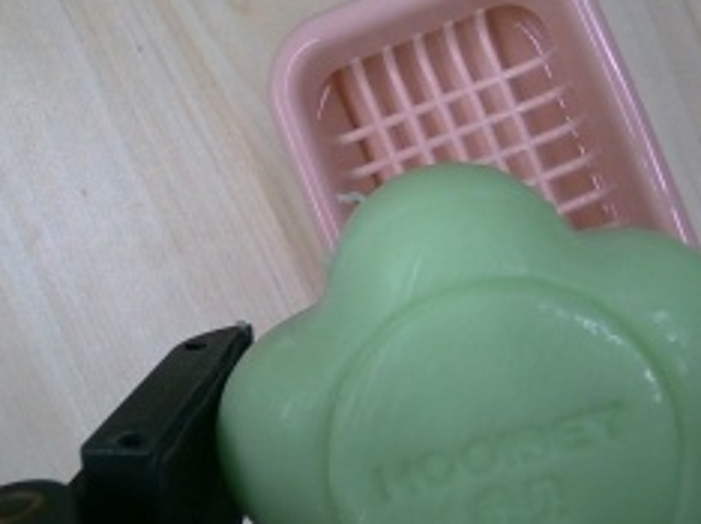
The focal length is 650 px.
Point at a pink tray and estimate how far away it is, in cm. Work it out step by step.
Position in the image: (456, 70)
Edges: (274, 106), (636, 100)
Span in pixels = √((636 - 274)² + (106 - 100)²) = 362 px
Real span ≈ 8.8 cm
Depth = focal length · real span / span in pixels = 650 · 8.8 / 362 = 15.8 cm
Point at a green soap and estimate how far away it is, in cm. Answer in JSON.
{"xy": [480, 417], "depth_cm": 6.7}
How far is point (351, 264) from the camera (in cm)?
7.1
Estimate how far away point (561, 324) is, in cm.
6.6
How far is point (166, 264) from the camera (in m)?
0.188
